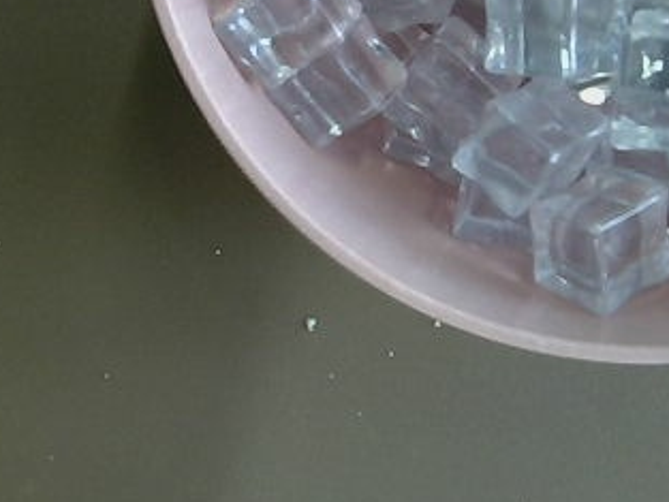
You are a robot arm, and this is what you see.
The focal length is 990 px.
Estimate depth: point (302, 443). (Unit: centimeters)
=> Approx. 30.7 centimeters
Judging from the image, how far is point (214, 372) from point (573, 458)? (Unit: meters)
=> Approx. 0.111 meters
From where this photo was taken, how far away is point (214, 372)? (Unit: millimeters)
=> Approx. 304 millimeters
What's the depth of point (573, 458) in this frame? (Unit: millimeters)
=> Approx. 306 millimeters
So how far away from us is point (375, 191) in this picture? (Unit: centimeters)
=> Approx. 24.4 centimeters
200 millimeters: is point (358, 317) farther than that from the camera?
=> Yes
